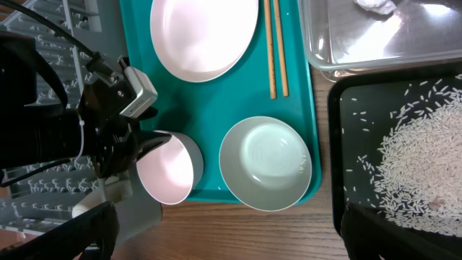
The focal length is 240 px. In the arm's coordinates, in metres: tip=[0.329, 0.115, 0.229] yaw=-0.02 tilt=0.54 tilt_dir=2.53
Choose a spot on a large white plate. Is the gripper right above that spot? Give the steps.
Large white plate: at (203, 29)
Going straight down, the gripper lands at: (310, 135)
Error right in the image ≈ -0.165 m
Error up in the image ≈ 0.150 m
Image right, in the arm's axes = (cos(yaw), sin(yaw)) = (cos(-0.02), sin(-0.02)) = (1.000, -0.020)
Image up, in the arm's axes = (-sin(yaw), cos(yaw)) = (0.020, 1.000)
Move = error right × image right + error up × image up = -0.165 × (1.000, -0.020) + 0.150 × (0.020, 1.000) = (-0.162, 0.153) m
Goal = tip + move = (0.329, 0.115) + (-0.162, 0.153) = (0.167, 0.268) m
Length of the move = √((-0.162)² + 0.153²) = 0.223 m
Lined up (within 0.02 m)? 0.223 ≥ 0.02, so no
